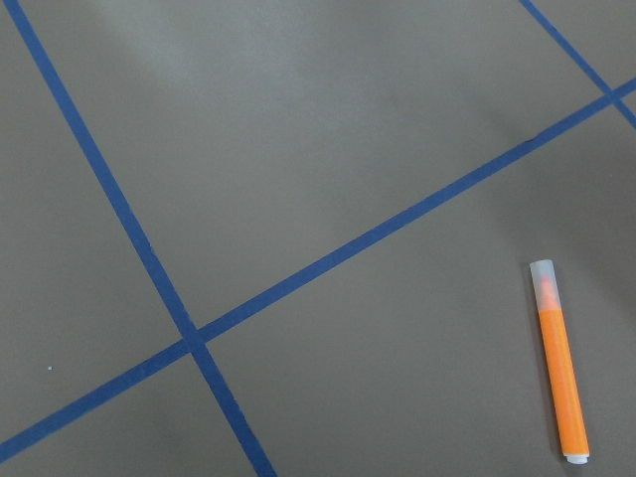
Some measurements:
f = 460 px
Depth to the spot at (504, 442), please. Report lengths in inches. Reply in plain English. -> Relative to the camera, the spot at (504, 442) sits at a depth of 11.9 in.
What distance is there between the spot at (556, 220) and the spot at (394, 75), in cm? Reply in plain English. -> A straight line from the spot at (556, 220) to the spot at (394, 75) would be 17.5 cm long.
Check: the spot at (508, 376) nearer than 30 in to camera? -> yes
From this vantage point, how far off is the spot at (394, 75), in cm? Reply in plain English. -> The range from the camera to the spot at (394, 75) is 38.3 cm.
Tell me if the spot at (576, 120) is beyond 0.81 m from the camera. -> no
